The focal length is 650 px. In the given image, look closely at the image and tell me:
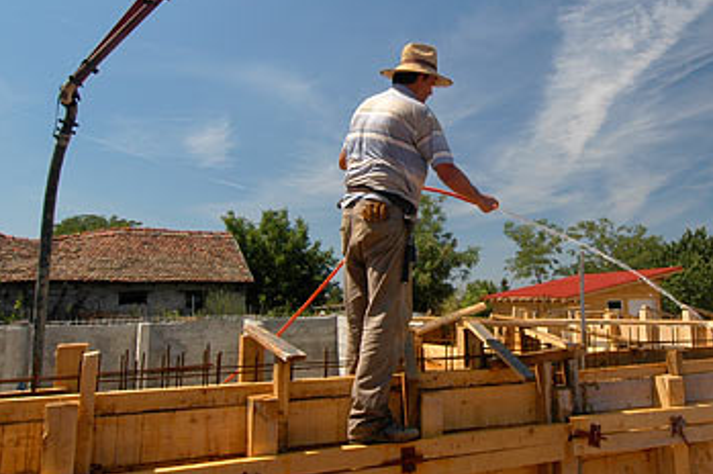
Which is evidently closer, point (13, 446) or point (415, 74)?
point (13, 446)

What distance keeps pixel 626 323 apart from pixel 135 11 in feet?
31.6

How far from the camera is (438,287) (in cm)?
4488

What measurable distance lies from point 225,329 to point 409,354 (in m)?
15.6

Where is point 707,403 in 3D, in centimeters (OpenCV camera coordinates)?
(227, 108, 398)

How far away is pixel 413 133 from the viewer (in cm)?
351

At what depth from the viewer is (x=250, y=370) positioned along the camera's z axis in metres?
3.86

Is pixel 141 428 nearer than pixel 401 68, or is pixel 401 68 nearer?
pixel 141 428

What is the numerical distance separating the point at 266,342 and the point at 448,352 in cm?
246

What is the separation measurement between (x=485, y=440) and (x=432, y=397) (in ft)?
1.20

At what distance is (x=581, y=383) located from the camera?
12.4 ft

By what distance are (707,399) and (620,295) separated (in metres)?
28.2

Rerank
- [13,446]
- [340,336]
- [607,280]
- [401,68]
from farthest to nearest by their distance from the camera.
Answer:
[607,280], [340,336], [401,68], [13,446]

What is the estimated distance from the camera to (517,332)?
5399 millimetres

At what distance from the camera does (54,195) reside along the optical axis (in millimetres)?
12231

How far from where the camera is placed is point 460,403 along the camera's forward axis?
11.6ft

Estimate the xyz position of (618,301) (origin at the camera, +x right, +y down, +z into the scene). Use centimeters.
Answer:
(1273, 316, 3019)

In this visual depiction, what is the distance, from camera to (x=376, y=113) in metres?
3.55

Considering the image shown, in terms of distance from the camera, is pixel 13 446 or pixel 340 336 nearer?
pixel 13 446

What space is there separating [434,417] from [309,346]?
51.7 feet

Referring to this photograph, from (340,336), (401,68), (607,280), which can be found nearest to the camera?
(401,68)

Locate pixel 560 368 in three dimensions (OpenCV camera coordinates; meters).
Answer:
(1.22, 0.78, 3.77)

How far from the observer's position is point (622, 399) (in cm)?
385
